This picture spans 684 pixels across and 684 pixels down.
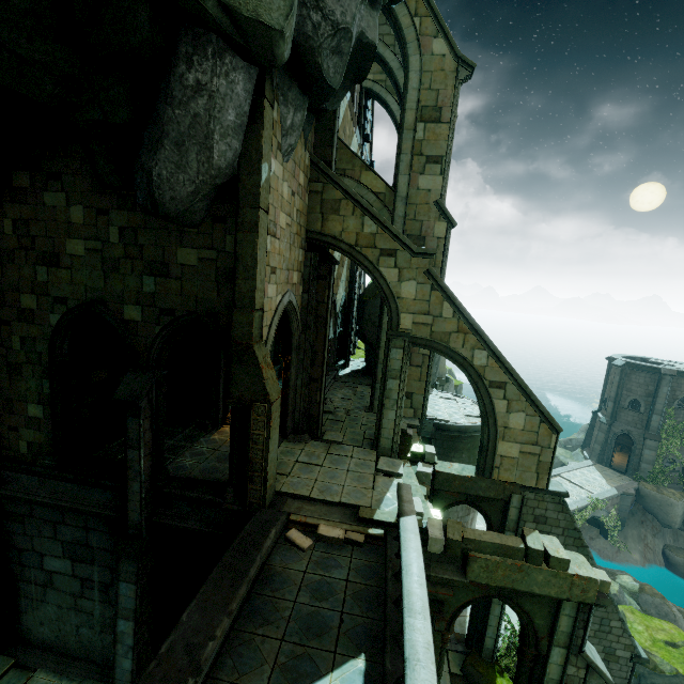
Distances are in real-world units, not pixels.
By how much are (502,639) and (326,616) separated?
12212 millimetres

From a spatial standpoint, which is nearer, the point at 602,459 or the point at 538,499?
the point at 538,499

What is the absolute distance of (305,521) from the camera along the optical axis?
353 inches

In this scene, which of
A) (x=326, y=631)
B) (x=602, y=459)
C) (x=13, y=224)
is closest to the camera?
(x=326, y=631)

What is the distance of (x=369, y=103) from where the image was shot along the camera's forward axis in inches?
942

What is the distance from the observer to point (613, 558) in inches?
1051

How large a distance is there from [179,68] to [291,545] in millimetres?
10635

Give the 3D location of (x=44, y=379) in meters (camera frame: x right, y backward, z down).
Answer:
(-8.65, -9.94, 1.10)

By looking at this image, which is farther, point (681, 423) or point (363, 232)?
point (681, 423)

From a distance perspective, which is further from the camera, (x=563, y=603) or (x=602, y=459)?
(x=602, y=459)

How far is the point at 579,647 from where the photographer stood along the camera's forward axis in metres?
8.72

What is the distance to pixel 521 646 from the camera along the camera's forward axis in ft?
29.9

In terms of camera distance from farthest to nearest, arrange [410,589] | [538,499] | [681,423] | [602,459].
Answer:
1. [602,459]
2. [681,423]
3. [538,499]
4. [410,589]

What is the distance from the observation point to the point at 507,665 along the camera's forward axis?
13977 millimetres

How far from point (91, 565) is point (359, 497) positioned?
869 centimetres

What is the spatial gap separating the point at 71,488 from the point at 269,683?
28.6 feet

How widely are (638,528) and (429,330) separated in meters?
30.4

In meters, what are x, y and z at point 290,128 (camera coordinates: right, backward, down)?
(-1.35, -8.92, -5.56)

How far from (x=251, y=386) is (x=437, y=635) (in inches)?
331

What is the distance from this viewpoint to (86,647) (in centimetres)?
1120

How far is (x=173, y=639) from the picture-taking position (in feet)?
17.6

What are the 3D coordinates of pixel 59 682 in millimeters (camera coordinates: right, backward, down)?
(-8924, -10797, 10746)

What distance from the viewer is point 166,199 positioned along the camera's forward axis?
773 centimetres
